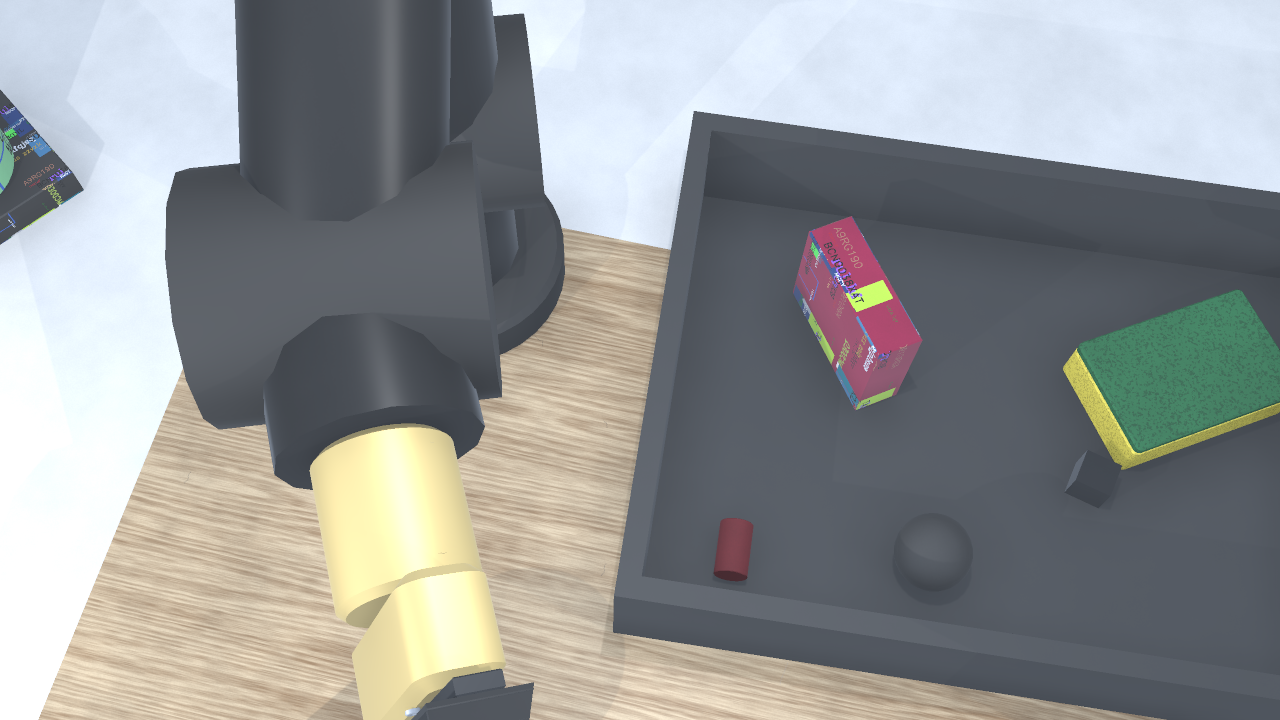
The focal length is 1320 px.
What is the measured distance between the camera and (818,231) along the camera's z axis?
2.473 ft

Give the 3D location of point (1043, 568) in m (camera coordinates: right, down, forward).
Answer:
(0.228, 0.118, 0.749)

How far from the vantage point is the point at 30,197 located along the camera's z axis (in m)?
0.816

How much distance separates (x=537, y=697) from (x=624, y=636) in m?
0.058

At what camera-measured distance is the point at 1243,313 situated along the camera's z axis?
2.575 ft

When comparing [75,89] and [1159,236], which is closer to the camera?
[1159,236]

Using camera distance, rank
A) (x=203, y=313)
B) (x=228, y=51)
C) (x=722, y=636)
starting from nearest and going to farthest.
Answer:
1. (x=203, y=313)
2. (x=722, y=636)
3. (x=228, y=51)

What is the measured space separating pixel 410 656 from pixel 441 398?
3.65 inches

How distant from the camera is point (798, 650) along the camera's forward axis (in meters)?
0.704

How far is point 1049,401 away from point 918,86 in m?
0.241

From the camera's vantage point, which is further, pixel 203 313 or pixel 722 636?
pixel 722 636

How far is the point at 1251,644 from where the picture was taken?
73.3 centimetres

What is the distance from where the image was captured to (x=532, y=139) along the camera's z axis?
2.111 feet

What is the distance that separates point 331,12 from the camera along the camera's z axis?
0.442m

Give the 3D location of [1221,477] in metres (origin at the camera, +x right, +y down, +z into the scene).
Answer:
(0.341, 0.069, 0.775)

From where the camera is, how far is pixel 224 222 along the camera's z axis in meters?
0.461

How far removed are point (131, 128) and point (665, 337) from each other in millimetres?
399
